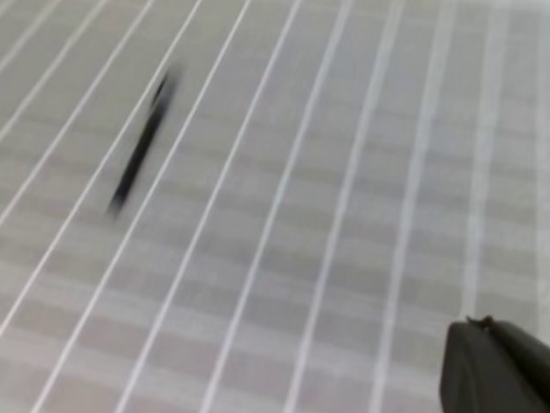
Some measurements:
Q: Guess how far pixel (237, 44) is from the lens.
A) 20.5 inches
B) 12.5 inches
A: A)
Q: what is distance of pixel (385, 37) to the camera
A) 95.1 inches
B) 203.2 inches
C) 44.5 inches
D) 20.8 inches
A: D)
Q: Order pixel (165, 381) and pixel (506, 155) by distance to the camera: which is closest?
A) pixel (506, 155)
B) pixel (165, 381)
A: B)
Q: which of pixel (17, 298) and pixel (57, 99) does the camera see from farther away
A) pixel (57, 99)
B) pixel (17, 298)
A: A)
